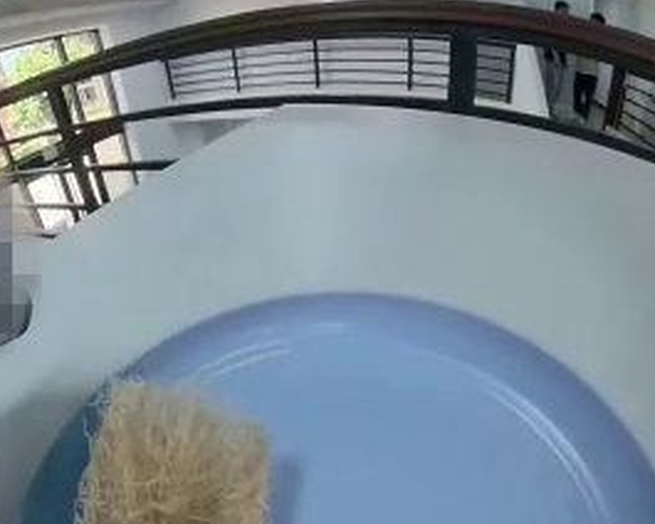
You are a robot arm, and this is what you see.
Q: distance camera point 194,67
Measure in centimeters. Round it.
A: around 696 cm
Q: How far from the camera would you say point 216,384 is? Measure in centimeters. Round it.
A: around 17 cm
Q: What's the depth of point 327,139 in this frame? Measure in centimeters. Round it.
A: around 63 cm
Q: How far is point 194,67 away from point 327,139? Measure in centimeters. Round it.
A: around 770 cm
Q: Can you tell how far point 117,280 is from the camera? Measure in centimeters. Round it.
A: around 28 cm
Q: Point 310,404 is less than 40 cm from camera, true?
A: yes
